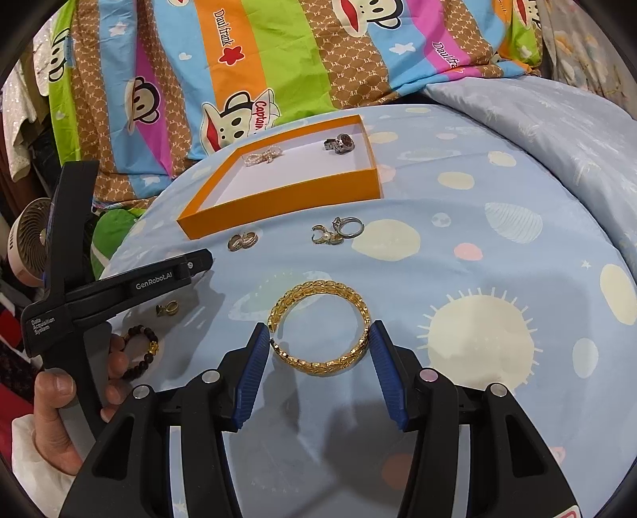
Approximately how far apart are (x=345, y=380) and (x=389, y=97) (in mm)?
546

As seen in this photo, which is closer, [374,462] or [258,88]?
[374,462]

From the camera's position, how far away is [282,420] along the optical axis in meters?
0.11

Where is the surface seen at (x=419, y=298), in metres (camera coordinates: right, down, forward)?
(0.056, 0.017, 0.131)

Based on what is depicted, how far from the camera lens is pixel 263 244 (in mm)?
206

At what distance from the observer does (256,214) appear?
217 millimetres

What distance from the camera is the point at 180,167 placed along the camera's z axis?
56.1cm

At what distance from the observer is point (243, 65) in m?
0.44

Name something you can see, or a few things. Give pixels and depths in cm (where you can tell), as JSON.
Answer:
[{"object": "striped cartoon-monkey quilt", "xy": [279, 60], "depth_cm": 43.7}, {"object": "dark bead bracelet", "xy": [139, 351]}, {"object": "silver watch", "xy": [339, 144], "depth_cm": 28.3}, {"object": "gold bangle", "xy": [321, 328]}, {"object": "small fan", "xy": [30, 239]}, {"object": "orange box", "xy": [279, 205], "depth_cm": 20.9}]

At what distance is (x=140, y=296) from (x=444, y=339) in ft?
0.55

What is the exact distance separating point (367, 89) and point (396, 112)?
0.12m

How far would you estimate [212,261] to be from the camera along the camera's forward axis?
208 millimetres

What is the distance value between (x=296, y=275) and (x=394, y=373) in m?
0.11

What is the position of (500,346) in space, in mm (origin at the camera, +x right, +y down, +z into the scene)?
(92, 40, 97)

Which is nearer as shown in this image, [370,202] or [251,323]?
[251,323]

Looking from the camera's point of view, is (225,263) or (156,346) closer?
(156,346)

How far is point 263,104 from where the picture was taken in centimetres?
48.6

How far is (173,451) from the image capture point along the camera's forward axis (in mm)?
102
